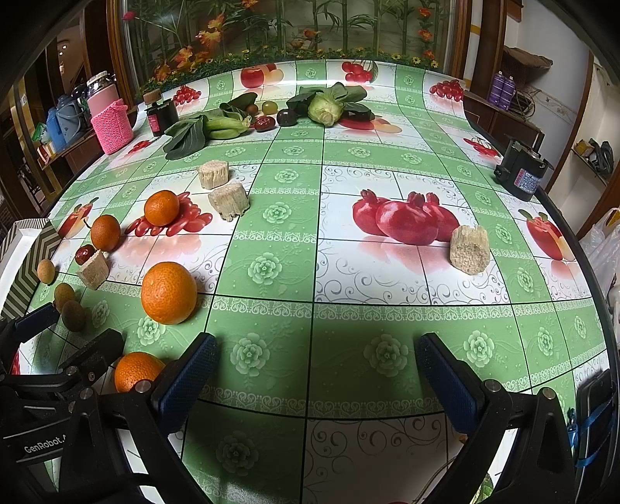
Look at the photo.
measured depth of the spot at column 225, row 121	24.3 cm
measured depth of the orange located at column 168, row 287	10.2 cm
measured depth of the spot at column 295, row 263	14.5 cm
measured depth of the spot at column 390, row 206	17.8 cm
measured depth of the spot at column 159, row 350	10.9 cm
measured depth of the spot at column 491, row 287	13.2 cm
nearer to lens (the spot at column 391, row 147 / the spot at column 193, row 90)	The spot at column 391, row 147
